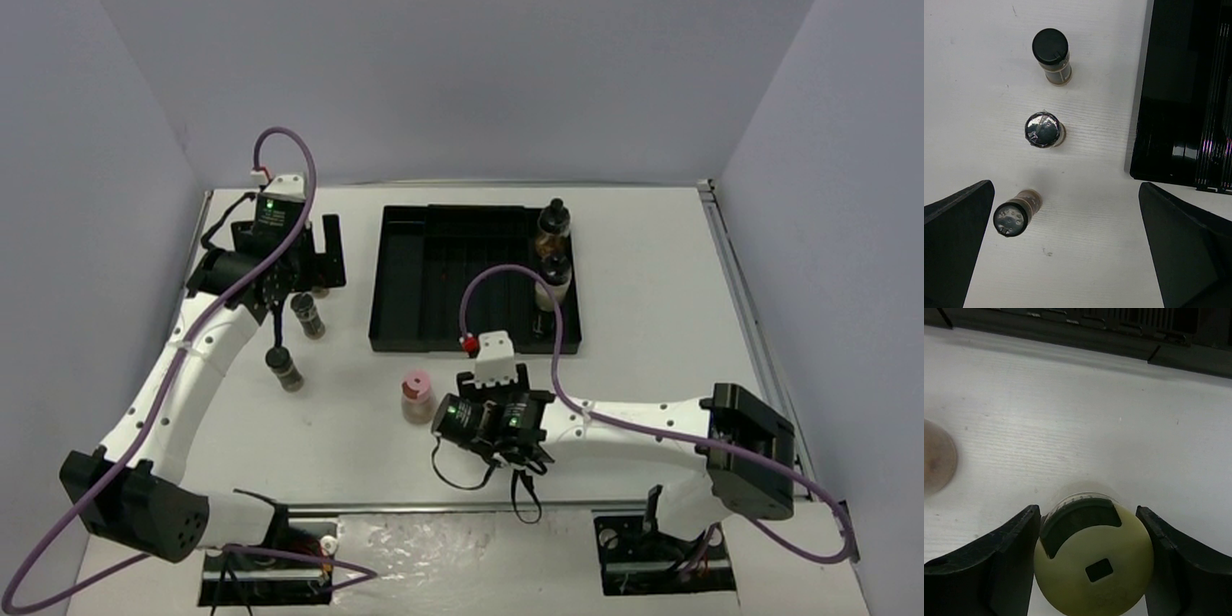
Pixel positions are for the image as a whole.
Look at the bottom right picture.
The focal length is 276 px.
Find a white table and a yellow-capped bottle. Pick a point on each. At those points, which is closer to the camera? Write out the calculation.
White table: pixel (1230, 461), depth ≈ 25.2 cm
Yellow-capped bottle: pixel (1094, 568), depth ≈ 10.0 cm
Depths: 10.0 < 25.2
Closer to the camera: yellow-capped bottle
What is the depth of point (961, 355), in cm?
22.8
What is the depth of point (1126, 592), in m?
0.102
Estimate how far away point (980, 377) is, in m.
0.229
